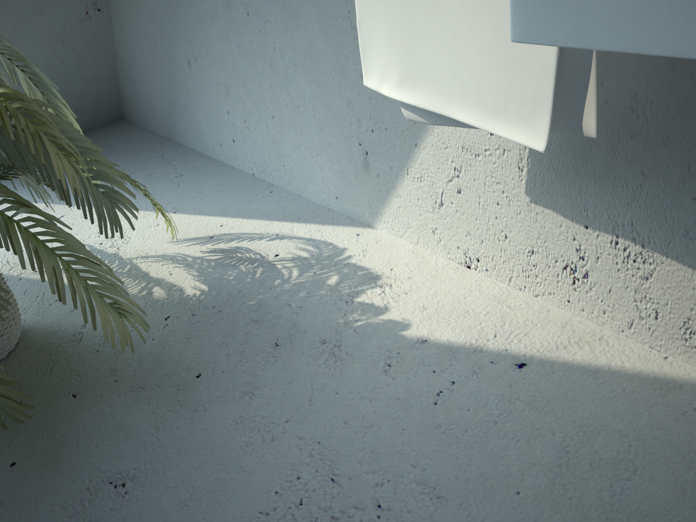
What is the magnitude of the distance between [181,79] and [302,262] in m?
1.06

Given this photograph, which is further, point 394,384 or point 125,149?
point 125,149

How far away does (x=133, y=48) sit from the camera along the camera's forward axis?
2.49m

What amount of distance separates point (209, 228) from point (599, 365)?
3.98 ft

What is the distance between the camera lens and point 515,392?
1126mm

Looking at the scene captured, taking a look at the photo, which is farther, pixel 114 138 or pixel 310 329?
pixel 114 138

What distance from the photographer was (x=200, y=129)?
2.35 meters

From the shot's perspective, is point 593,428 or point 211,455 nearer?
point 593,428

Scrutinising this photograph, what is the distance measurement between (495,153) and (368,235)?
1.75 feet

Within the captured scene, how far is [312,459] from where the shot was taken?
1075mm

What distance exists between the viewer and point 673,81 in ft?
2.94

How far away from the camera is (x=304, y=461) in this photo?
1074mm

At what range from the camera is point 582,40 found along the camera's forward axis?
0.55 m

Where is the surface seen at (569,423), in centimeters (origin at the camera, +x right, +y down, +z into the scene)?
(39, 28, 105)

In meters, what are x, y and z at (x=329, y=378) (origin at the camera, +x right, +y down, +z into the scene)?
(-0.04, 0.24, 1.24)

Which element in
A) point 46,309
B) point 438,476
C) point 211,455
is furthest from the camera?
point 46,309

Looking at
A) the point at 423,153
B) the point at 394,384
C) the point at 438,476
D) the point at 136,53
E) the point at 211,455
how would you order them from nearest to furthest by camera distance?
the point at 438,476, the point at 211,455, the point at 394,384, the point at 423,153, the point at 136,53

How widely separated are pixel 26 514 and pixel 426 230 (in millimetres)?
1047

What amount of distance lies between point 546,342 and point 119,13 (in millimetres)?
2129

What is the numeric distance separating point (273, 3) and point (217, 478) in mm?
1179

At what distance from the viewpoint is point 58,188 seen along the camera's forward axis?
4.07ft

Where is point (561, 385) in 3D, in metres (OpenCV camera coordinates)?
(0.40, 0.23, 1.12)

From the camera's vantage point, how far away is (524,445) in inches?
40.3
